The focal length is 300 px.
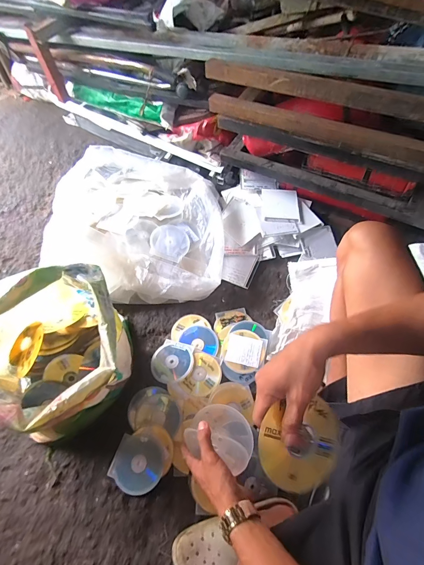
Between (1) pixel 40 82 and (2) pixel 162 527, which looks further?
(1) pixel 40 82

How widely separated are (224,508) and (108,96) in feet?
4.317

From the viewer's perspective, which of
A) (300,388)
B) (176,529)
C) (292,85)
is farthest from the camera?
(292,85)

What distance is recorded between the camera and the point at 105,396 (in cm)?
67.7

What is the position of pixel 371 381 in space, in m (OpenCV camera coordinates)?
(0.276, 0.171, 0.516)

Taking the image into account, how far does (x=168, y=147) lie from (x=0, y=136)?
2.737 feet

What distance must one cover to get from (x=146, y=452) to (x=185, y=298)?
16.00 inches

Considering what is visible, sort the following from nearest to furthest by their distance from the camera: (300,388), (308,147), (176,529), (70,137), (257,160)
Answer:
(300,388) < (176,529) < (308,147) < (257,160) < (70,137)

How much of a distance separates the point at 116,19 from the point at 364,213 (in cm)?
97.6

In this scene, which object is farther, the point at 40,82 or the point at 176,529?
the point at 40,82

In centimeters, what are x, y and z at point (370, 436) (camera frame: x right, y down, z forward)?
(25.5, 24.8, 48.1)

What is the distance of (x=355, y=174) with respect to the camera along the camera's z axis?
939mm

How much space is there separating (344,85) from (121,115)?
32.84 inches

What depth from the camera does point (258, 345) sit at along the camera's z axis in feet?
2.755

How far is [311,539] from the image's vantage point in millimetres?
422

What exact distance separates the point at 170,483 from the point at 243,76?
1.057m

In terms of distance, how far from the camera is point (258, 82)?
0.803 m

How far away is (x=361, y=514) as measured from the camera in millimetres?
430

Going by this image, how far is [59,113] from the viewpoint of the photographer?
1405 millimetres

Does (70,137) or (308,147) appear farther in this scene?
(70,137)

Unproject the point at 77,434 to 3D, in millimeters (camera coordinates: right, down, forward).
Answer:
(-312, 353, 695)

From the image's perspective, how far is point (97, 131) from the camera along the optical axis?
1.311 metres

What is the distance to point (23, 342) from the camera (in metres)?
0.733
